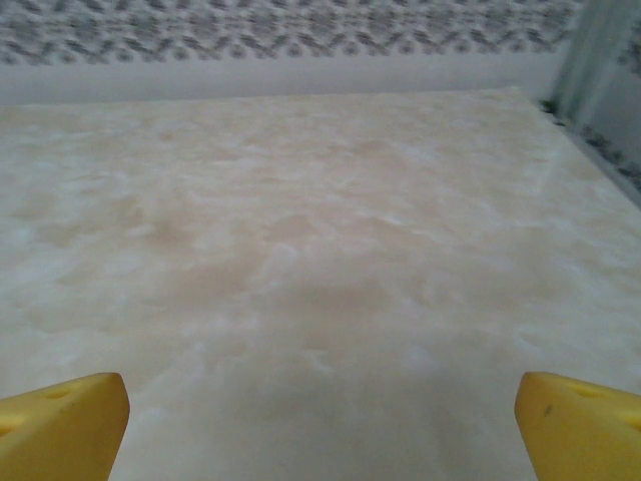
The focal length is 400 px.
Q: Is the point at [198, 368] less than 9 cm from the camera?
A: no
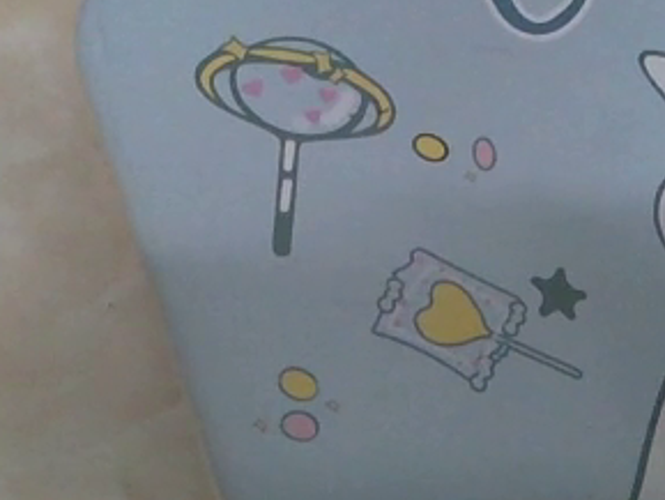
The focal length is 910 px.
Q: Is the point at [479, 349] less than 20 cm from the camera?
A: yes
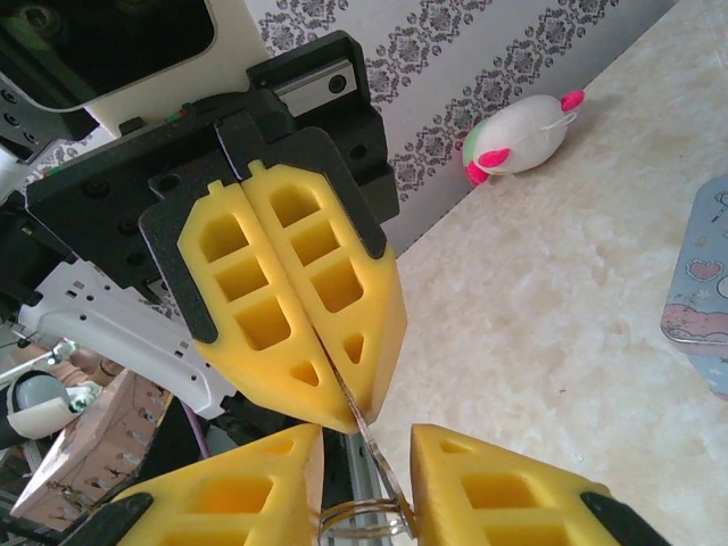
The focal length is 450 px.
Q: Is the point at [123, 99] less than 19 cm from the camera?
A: yes
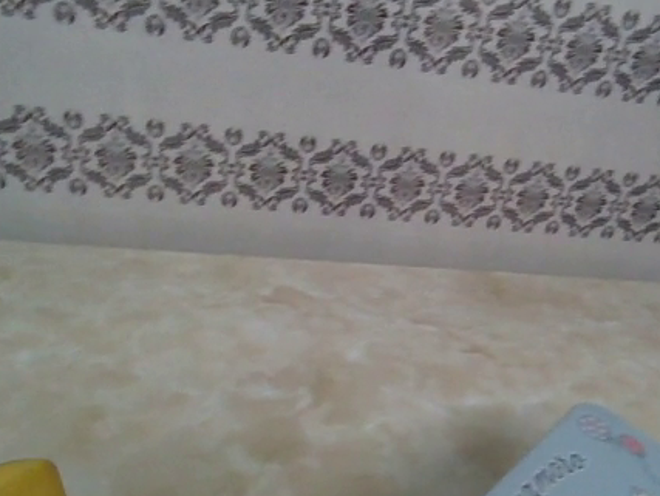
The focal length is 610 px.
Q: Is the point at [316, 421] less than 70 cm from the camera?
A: yes
